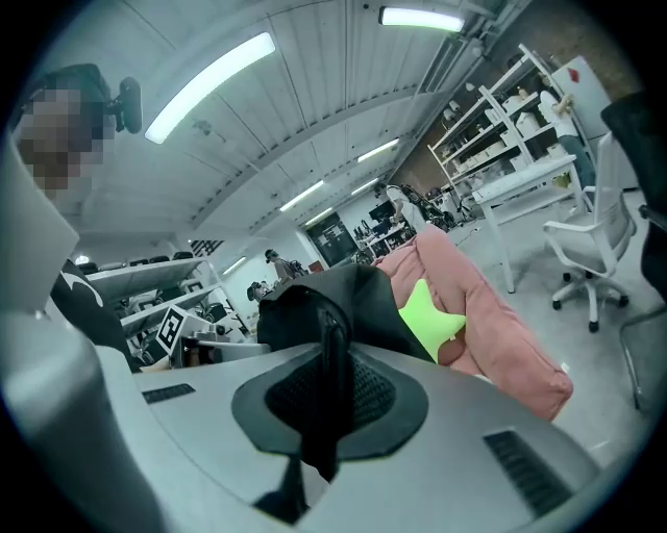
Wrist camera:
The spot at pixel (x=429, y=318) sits 0.50 m from the camera.
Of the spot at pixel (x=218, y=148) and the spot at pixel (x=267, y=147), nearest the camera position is the spot at pixel (x=218, y=148).
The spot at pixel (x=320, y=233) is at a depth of 5.25 m.
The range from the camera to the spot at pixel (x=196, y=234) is 2.40 m.
